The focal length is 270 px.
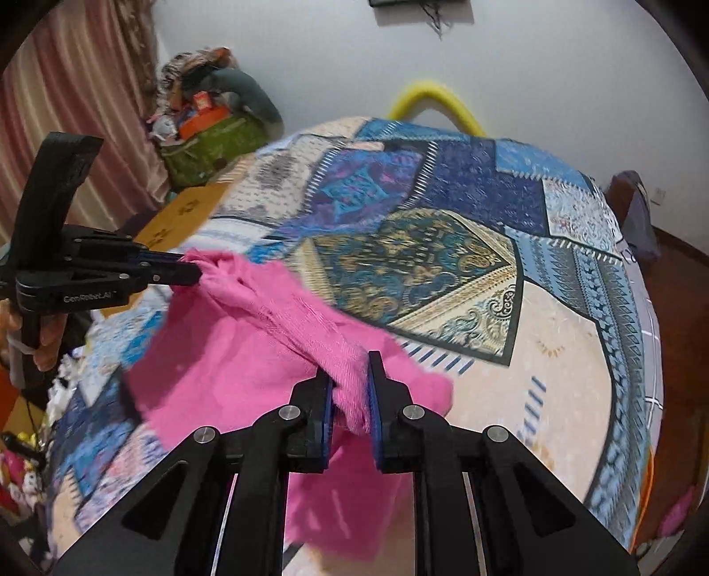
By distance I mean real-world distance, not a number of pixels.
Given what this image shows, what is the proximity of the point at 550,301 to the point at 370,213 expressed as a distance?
27.1 centimetres

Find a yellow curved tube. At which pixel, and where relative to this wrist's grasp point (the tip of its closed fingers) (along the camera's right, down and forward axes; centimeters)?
[438, 96], offset (40.5, -90.6, 79.6)

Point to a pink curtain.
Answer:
(80, 102)

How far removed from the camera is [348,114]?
47.32 inches

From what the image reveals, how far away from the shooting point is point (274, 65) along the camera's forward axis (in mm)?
1065

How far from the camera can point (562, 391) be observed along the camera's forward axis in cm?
13.7

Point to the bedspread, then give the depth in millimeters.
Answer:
[443, 248], 238 millimeters

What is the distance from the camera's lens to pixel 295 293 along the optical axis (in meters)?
0.182

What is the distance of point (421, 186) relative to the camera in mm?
403

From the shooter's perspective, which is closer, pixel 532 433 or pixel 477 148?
pixel 532 433

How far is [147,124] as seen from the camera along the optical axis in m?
1.191

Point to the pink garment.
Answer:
(248, 355)

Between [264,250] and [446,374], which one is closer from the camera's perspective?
[446,374]

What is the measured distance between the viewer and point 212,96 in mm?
1065

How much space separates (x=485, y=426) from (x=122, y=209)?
1873 mm

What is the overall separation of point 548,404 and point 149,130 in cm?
213.6

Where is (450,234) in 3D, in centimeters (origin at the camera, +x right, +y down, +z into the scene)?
(10.1, -5.8, 25.0)

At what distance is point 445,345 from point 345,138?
20.46 inches

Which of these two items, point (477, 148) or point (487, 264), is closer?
point (487, 264)

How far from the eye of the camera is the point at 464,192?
37.6 centimetres

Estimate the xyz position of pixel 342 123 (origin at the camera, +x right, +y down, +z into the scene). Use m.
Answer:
(-0.010, -0.421, 0.583)
